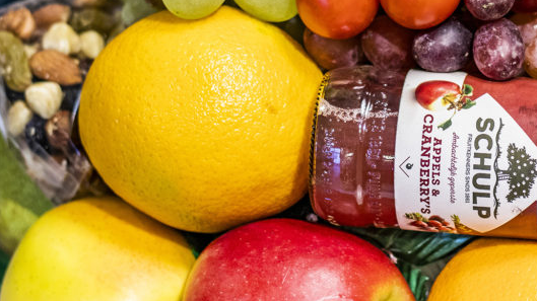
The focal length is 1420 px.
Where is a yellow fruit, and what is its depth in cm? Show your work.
Location: (201, 120)
Endpoints: (80, 104), (309, 130)
Size in the image = sqrt((309 - 80)**2 + (130 - 104)**2) = 230 px
Real size ~ 7.8 cm
Distance from the camera = focal length * real size / size in the image = 1420 * 7.8 / 230 = 48.2 cm
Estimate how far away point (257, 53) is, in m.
0.49
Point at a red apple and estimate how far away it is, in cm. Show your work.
Location: (293, 269)
Endpoints: (194, 265), (397, 271)
Size in the image = sqrt((397 - 194)**2 + (271 - 265)**2) = 203 px
Real size ~ 6.8 cm
Distance from the camera = focal length * real size / size in the image = 1420 * 6.8 / 203 = 47.6 cm
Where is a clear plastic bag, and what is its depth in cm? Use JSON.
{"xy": [48, 76], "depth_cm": 52.0}
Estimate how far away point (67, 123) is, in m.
0.52
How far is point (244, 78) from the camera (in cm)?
48.2
